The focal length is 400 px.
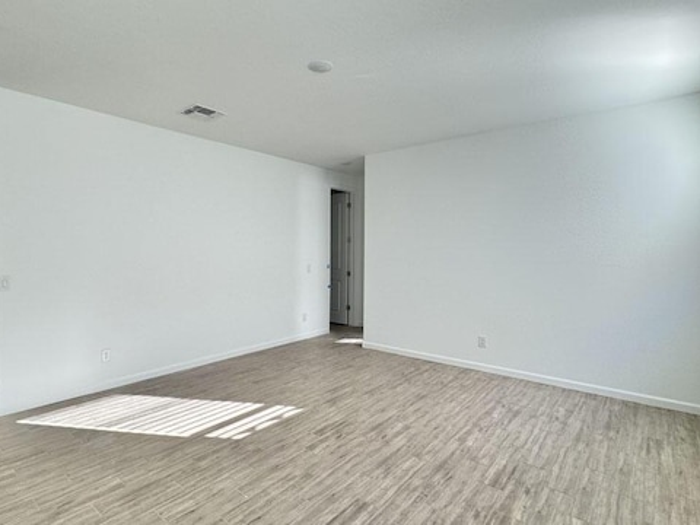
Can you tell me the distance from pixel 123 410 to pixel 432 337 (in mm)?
3507

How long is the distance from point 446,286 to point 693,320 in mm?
2220

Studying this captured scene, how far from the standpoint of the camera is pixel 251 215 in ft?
17.4

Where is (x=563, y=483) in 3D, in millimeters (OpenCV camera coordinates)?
(1281, 1340, 2518)

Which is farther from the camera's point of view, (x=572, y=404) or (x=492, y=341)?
(x=492, y=341)

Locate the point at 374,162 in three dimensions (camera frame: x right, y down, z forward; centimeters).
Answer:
(31, -139, 556)

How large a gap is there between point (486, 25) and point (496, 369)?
3532mm

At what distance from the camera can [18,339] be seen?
320 cm

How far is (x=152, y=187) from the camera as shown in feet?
13.6

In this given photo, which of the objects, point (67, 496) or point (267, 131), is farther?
point (267, 131)

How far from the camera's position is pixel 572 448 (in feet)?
9.71

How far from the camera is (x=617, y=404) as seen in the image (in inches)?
151

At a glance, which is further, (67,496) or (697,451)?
(697,451)

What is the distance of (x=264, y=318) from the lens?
5557 mm

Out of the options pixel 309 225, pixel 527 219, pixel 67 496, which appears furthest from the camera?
pixel 309 225

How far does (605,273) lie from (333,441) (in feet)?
9.97

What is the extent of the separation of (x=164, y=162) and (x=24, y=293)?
73.9 inches

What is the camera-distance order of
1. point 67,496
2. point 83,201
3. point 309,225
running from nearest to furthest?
point 67,496 → point 83,201 → point 309,225

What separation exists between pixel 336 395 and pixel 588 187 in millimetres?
3191

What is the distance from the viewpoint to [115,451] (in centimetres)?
263

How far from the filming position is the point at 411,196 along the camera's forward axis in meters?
5.24

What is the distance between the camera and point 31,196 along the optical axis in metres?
3.27

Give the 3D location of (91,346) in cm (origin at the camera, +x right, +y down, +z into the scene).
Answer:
(-254, 82, 370)
